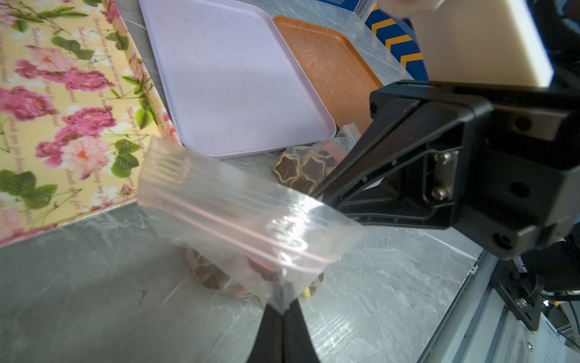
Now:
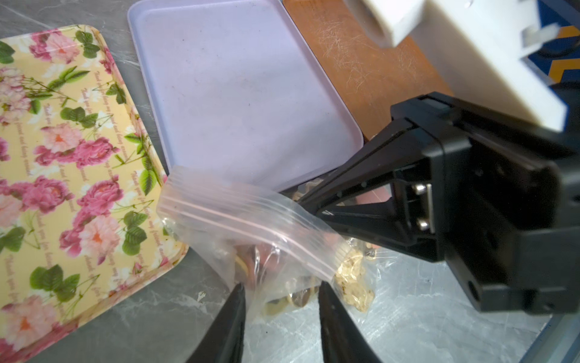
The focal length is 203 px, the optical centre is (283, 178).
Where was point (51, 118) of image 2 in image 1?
[39, 40]
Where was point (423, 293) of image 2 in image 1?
[383, 248]
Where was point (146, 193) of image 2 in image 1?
[141, 128]
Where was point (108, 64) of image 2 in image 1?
[109, 15]
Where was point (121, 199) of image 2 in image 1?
[114, 127]
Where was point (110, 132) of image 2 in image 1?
[106, 69]
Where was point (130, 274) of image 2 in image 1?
[117, 194]
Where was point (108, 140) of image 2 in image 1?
[103, 75]
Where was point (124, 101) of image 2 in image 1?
[125, 48]
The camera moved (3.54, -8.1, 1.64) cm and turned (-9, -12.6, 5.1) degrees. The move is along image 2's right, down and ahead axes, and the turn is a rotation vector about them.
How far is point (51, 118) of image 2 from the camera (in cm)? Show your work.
Same point in image 1: (39, 40)
Lens distortion: small, but non-square pixels can throw off triangulation
Estimated depth ≈ 20.5 cm
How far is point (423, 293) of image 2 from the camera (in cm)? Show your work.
Same point in image 1: (383, 248)
Lens distortion: small, but non-square pixels can throw off triangulation
Estimated depth ≈ 20.7 cm
